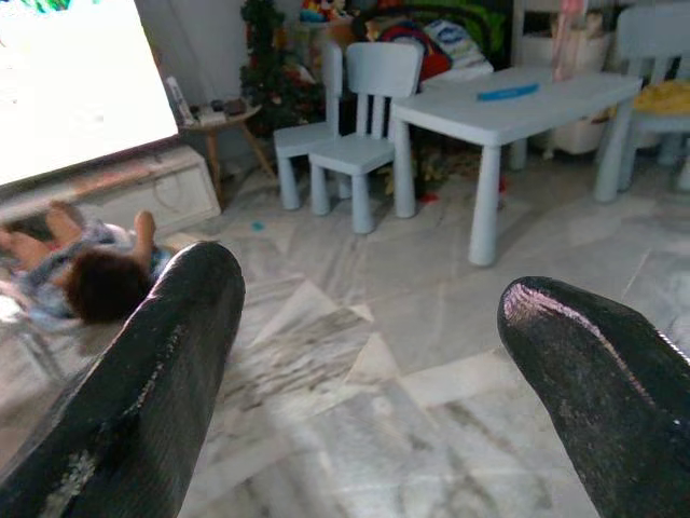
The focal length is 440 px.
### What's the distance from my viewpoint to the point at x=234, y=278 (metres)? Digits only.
0.097

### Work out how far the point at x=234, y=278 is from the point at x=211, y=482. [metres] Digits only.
1.013

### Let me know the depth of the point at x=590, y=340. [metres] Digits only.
0.073

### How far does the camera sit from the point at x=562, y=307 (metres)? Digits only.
0.081

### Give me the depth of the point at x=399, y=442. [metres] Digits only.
0.978

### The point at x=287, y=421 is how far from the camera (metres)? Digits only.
1.054

